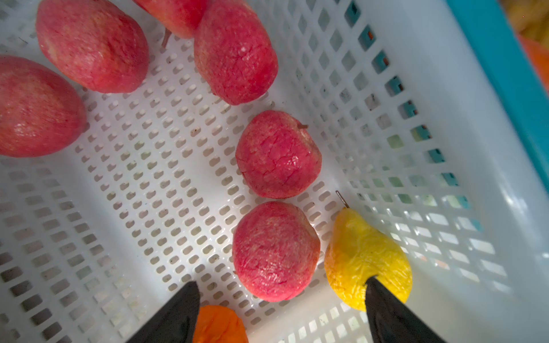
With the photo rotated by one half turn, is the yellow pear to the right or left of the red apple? left
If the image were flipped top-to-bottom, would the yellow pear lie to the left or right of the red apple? right
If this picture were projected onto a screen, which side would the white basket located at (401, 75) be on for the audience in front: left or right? right
